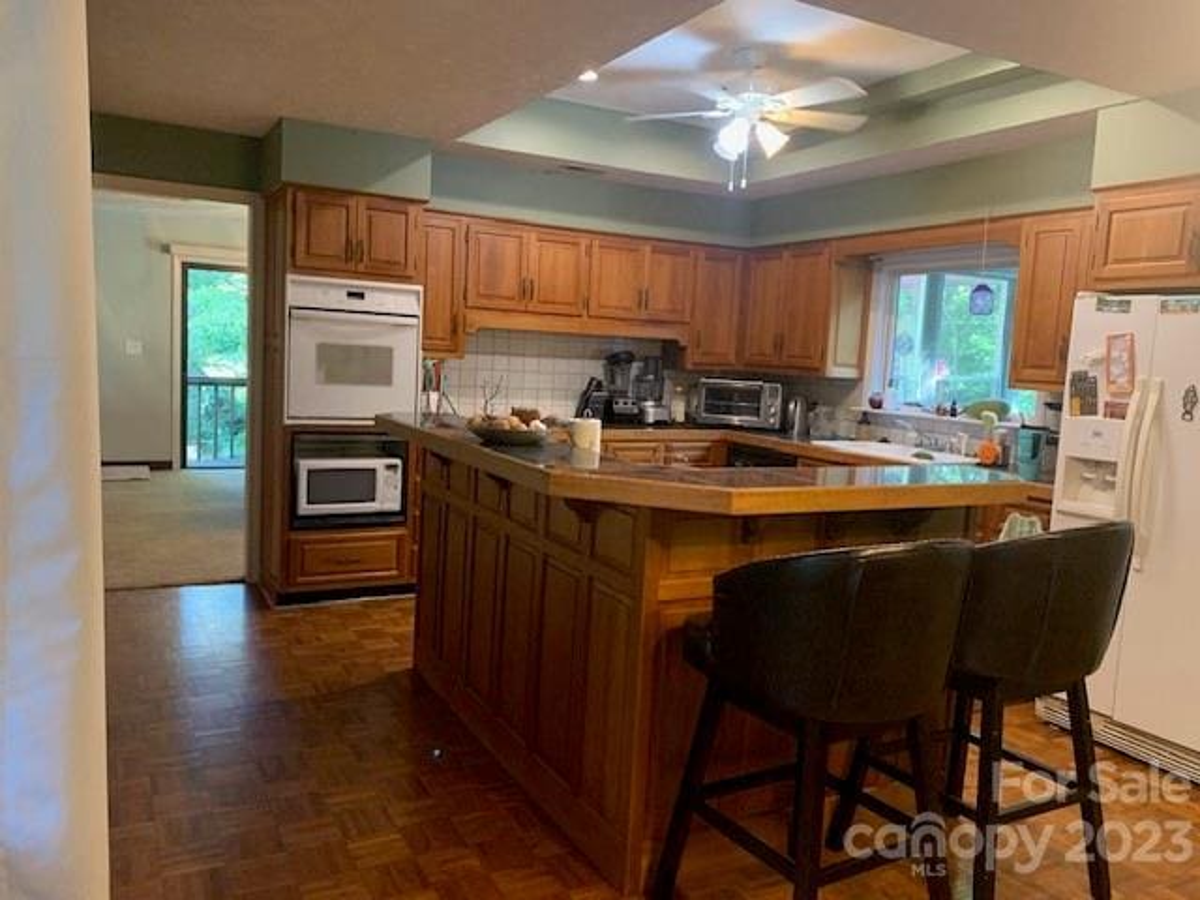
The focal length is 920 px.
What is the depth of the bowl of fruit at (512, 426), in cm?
275.6
